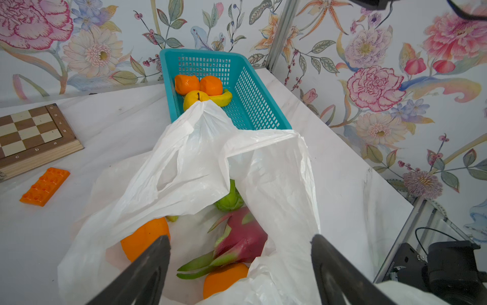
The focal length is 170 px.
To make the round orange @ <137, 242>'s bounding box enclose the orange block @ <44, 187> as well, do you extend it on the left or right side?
Left.
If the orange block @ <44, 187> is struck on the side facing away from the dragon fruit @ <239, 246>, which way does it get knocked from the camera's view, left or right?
Right.
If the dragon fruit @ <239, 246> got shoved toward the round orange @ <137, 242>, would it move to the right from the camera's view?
No.
